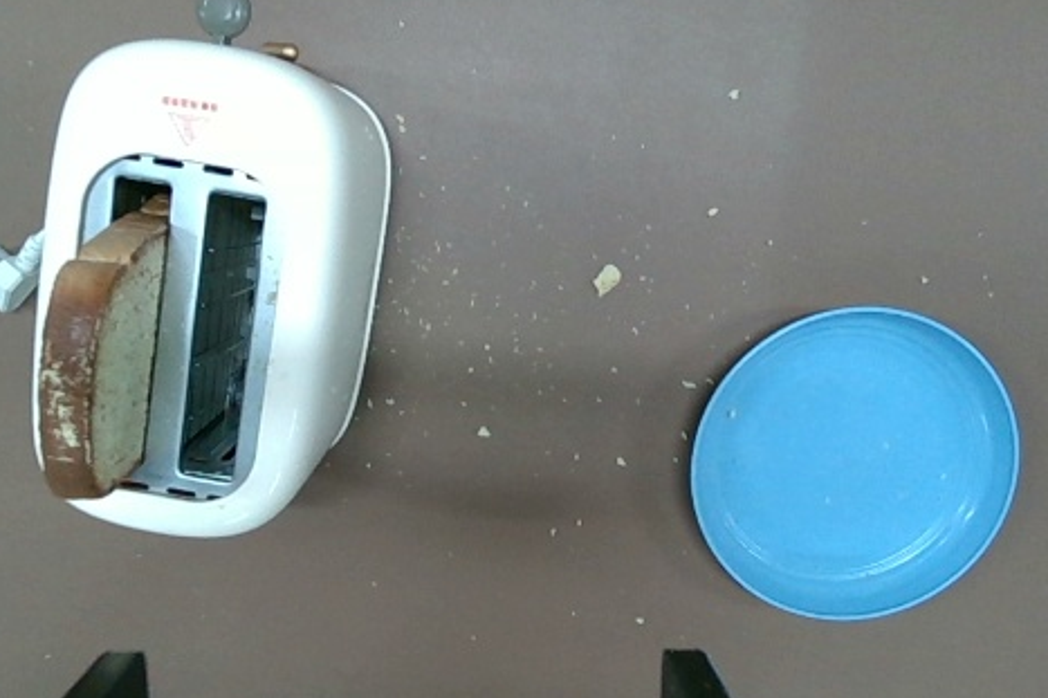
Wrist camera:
Considering the location of the blue plate at column 856, row 447, what displacement along the camera's left/right, up/down and forward/back would the white toaster at column 268, row 155 need to reach it?
=> 32.7cm right; 14.4cm down; 17.5cm forward
The bread slice at column 104, row 306 doesn't move. Which direction in the frame, up or down, does the white toaster at column 268, row 155 have to travel to reach it?
=> down
Is the width of the blue plate at column 856, row 447 small enough for fingers that open to 50cm? Yes or no?
=> yes
In this photo, with respect to the bread slice at column 104, row 306, does the blue plate at column 856, row 447 appear left or right?
=> right
Thinking about the blue plate at column 856, row 447, would the bread slice at column 104, row 306 need to go farther away from the camera or closer to the camera to end up in the same spot?
=> farther
